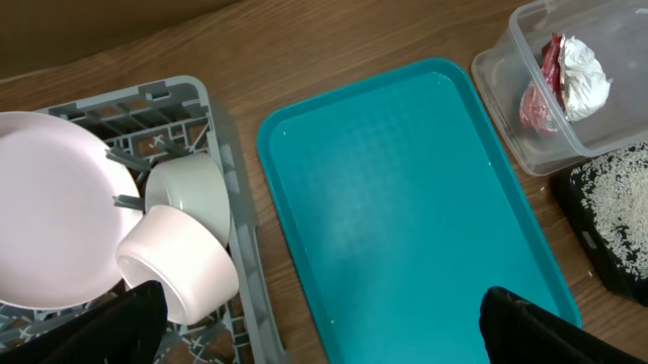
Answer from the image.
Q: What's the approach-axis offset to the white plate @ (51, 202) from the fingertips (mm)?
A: ~209 mm.
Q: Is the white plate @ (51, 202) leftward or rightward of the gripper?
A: Left.
